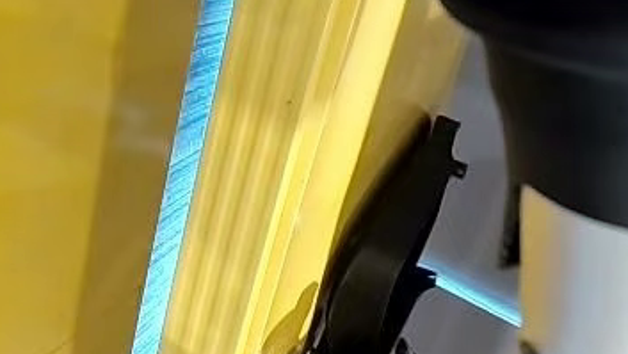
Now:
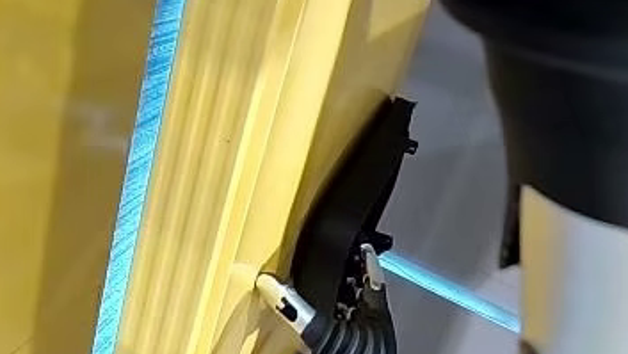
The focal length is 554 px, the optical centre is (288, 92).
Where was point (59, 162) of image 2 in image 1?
[103, 162]
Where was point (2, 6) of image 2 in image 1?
[52, 2]
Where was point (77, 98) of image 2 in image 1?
[122, 98]
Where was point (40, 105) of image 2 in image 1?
[85, 103]
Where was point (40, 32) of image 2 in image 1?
[87, 30]
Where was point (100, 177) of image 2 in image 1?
[142, 178]
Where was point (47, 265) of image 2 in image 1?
[88, 266]
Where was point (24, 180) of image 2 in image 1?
[68, 178]
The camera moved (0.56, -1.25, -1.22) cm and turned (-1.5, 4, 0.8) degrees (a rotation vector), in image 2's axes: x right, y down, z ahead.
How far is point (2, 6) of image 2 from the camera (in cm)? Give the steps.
In image 1: (52, 2)
Lens distortion: small
With the camera's turn undone = (52, 2) rotated by (1.5, -4, -0.8) degrees = (2, -13)
Disparity in y = -13 - 6 = -19 px
Pixels from centre = -13 - 92 = -105 px
Depth = (focal length * move down - pixels from centre * move ahead) / disparity = (554 * (-1.25) - (-105) * (-1.22)) / (-19) = (-692.5 - 128.1) / (-19) = -820.6 / (-19) = 43.2 cm
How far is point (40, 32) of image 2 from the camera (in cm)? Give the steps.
In image 1: (87, 30)
Lens distortion: small
With the camera's turn undone = (87, 30) rotated by (1.5, -4, -0.8) degrees = (40, 16)
Disparity in y = 16 - 32 = -16 px
Pixels from centre = 16 - 92 = -76 px
Depth = (focal length * move down - pixels from centre * move ahead) / disparity = (554 * (-1.25) - (-76) * (-1.22)) / (-16) = (-692.5 - 92.72) / (-16) = -785.22 / (-16) = 49.1 cm
